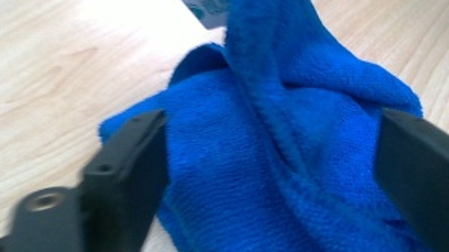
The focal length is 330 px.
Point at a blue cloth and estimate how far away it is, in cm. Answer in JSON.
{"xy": [282, 222], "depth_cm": 10.6}
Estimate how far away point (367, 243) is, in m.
0.09
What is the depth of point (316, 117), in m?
0.13
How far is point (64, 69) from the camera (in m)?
0.21
